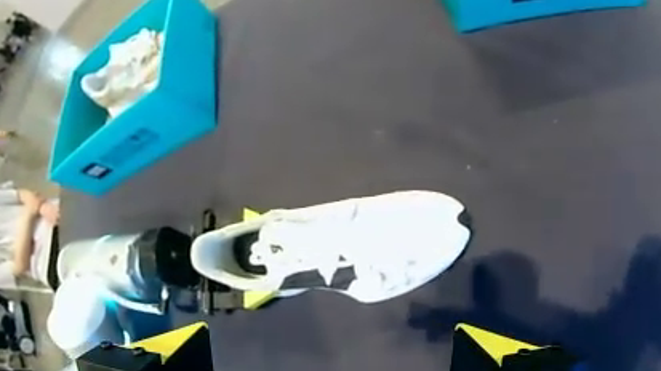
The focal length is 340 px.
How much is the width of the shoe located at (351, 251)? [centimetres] It's about 9 cm across.
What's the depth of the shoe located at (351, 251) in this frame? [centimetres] Estimated at 31 cm.
